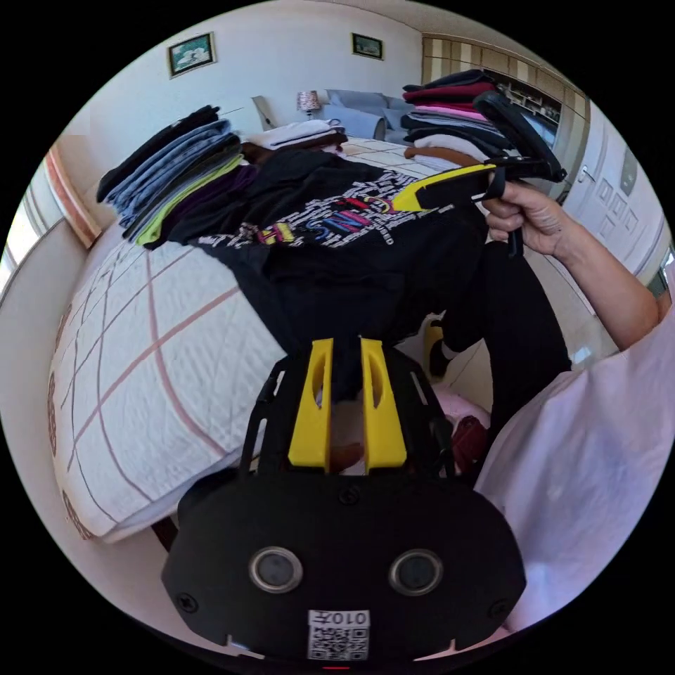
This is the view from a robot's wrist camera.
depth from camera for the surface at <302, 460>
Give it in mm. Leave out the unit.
61
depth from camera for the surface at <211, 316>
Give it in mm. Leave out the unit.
269
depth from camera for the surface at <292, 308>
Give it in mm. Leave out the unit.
273
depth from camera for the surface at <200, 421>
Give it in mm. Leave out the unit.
229
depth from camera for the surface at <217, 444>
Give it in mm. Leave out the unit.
244
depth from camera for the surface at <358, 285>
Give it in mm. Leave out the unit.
298
